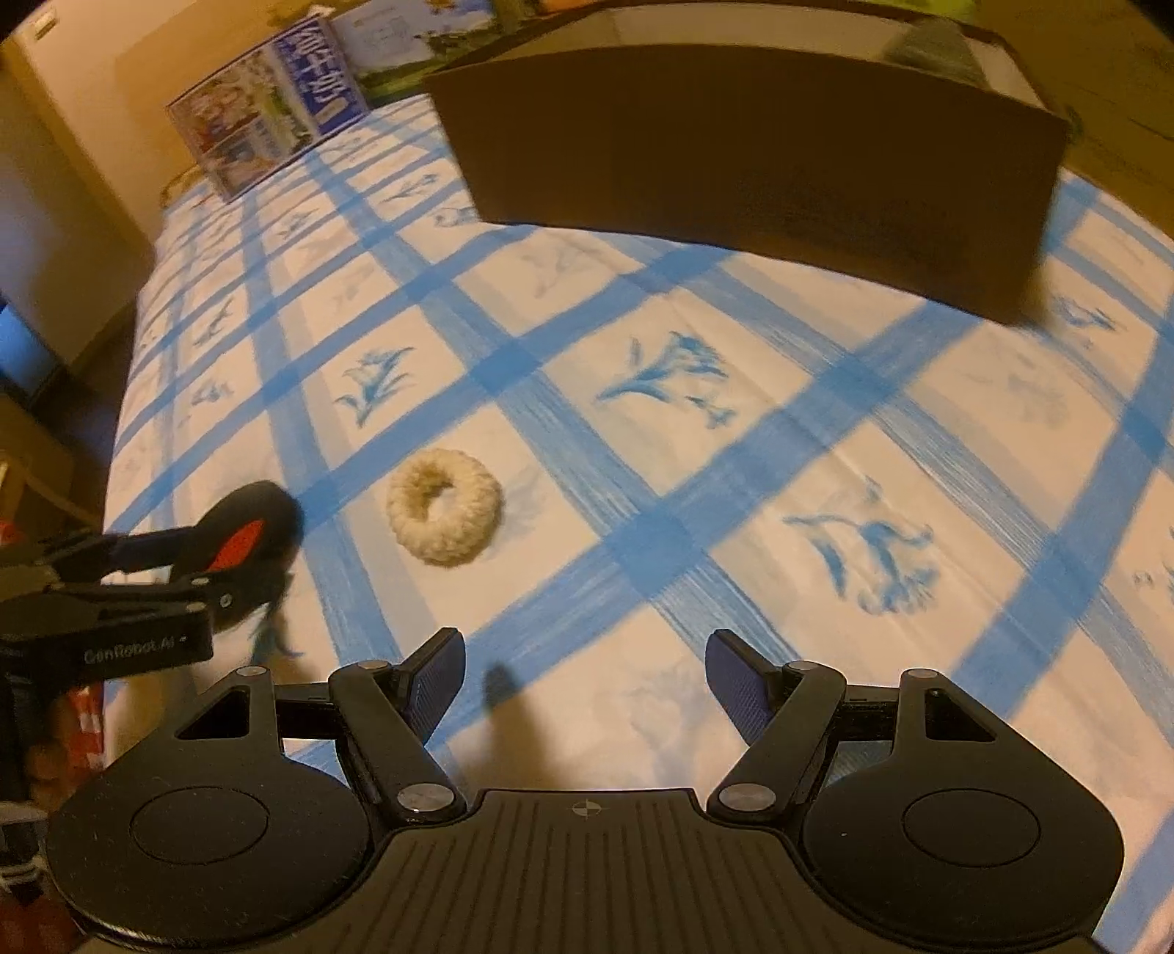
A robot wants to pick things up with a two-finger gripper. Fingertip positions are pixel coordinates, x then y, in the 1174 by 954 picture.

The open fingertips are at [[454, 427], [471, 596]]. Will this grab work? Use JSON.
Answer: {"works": true}

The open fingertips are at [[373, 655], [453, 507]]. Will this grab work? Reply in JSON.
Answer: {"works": false, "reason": "finger_hits_object"}

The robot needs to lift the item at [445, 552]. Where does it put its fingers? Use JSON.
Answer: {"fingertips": [[384, 564], [508, 455]]}

